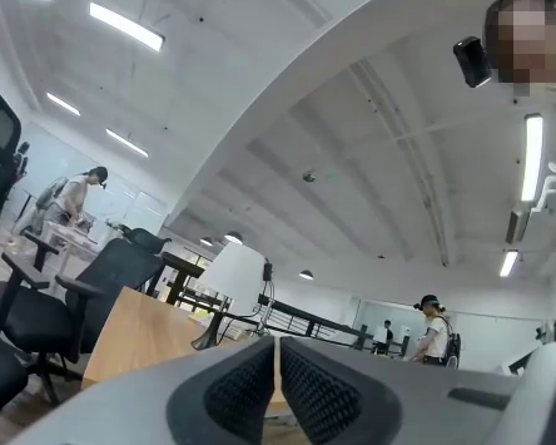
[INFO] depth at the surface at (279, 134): 3.32 m
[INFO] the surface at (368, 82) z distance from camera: 1.79 m
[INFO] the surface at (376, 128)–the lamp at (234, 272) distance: 2.90 m
